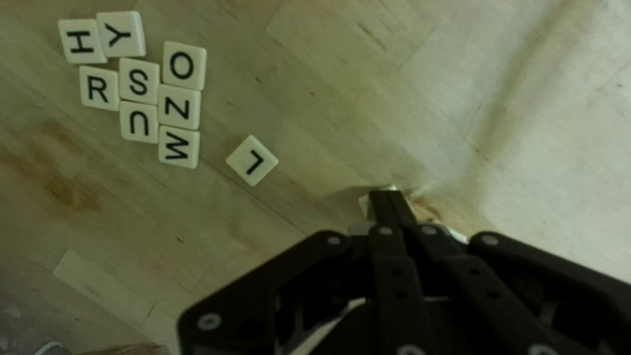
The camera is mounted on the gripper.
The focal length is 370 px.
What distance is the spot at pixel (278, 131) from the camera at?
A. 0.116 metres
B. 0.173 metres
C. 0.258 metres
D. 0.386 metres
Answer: B
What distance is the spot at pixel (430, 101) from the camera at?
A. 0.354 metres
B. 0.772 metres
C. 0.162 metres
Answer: C
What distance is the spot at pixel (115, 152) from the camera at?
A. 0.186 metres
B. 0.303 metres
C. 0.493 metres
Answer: A
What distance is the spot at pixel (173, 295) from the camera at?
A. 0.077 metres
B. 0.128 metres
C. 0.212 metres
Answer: C
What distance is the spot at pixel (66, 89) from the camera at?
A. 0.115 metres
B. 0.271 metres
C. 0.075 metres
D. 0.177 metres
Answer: D
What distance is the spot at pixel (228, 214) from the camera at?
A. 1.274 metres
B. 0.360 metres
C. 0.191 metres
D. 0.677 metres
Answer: C
